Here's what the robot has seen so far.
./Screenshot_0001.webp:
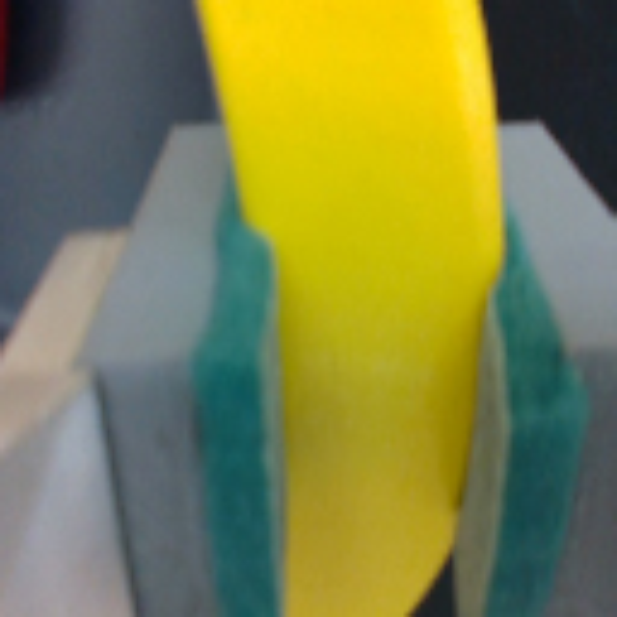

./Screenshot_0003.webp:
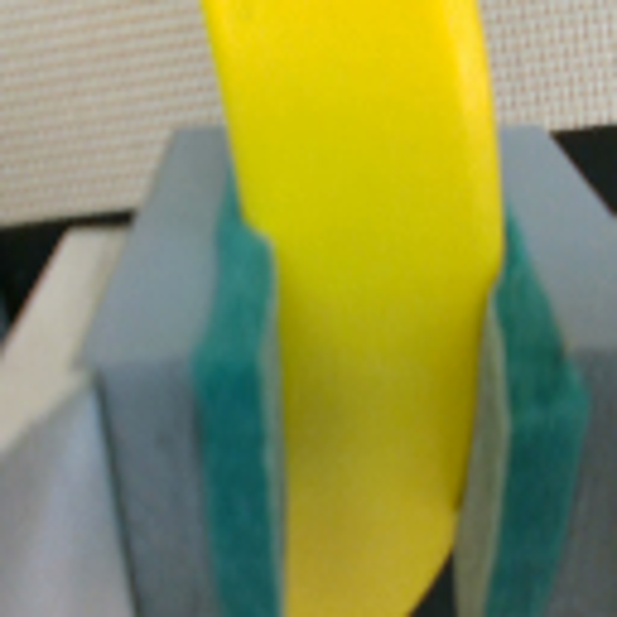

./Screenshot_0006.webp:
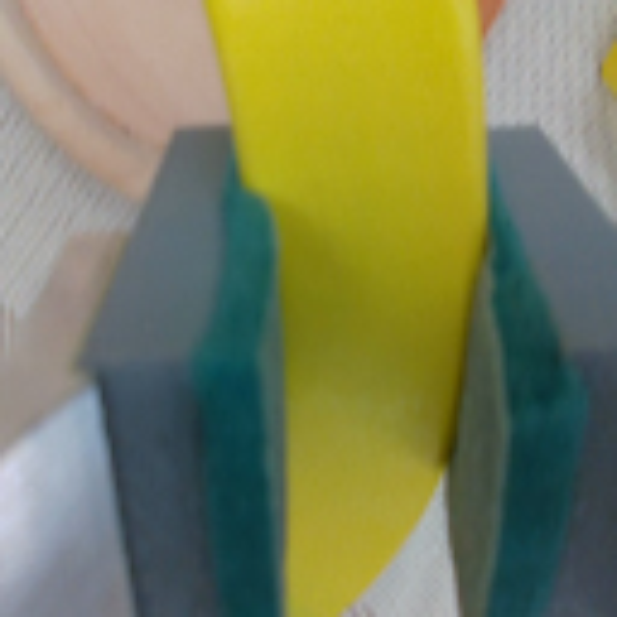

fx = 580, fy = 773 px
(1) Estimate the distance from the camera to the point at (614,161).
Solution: 16.7 cm
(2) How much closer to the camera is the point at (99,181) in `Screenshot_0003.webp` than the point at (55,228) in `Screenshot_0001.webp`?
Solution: 4.5 cm
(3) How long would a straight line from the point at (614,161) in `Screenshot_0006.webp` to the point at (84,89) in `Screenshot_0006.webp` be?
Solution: 14.4 cm
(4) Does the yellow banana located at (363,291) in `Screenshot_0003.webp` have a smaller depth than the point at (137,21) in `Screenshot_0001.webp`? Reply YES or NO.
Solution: YES
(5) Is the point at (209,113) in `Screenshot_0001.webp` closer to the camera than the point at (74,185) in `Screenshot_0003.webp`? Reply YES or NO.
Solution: NO
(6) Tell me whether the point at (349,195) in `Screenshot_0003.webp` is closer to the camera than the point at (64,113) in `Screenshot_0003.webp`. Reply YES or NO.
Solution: YES
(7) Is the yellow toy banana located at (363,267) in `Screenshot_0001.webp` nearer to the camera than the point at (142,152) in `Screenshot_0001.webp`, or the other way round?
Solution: the yellow toy banana located at (363,267) in `Screenshot_0001.webp`
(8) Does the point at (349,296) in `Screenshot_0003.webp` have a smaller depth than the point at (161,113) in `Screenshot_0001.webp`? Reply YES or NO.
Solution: YES
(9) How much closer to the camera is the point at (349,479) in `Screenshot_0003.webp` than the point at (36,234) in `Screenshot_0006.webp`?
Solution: 8.9 cm
